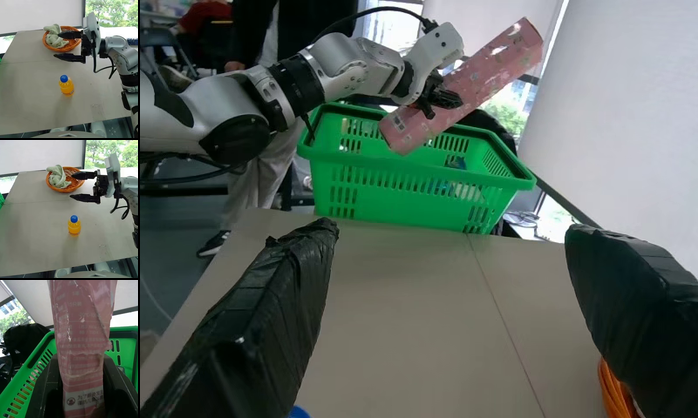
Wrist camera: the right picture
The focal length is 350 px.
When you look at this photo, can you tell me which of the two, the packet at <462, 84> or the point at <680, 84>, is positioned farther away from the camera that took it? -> point at <680, 84>
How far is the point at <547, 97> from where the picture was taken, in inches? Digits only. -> 41.7
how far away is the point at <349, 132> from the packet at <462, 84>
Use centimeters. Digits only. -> 34.1
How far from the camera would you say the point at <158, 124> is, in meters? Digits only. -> 0.268
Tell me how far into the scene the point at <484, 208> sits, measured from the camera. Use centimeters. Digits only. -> 59.4
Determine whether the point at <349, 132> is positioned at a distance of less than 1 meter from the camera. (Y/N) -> Y
